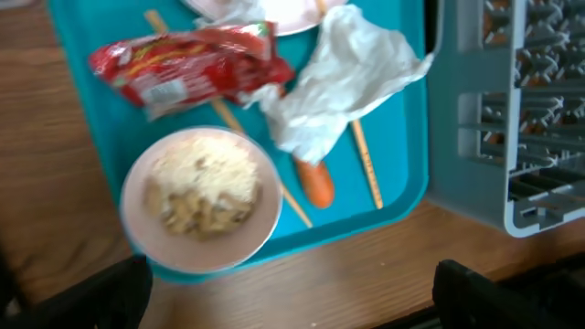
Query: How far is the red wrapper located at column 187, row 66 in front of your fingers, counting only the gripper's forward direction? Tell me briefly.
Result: About 0.168 metres, forward only.
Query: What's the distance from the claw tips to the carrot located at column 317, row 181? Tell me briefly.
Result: Around 0.182 metres, I'd say.
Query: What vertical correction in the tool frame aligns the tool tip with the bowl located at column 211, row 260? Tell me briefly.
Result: Go 0.109 metres down.
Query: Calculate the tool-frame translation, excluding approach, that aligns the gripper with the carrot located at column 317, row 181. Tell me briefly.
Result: You'd move 0.023 metres right and 0.062 metres down.
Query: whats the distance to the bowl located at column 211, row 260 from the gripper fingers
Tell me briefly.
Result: Approximately 0.173 metres.
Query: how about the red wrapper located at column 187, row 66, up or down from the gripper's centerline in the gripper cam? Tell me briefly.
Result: In the picture, up.
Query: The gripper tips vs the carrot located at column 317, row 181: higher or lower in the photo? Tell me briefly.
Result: In the photo, the gripper tips appear lower than the carrot located at column 317, row 181.
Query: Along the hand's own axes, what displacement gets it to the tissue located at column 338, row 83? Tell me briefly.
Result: I'd say 0.033 metres right, 0.031 metres up and 0.148 metres forward.
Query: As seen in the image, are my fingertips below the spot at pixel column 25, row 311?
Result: No.
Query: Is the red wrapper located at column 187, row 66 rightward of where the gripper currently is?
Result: no
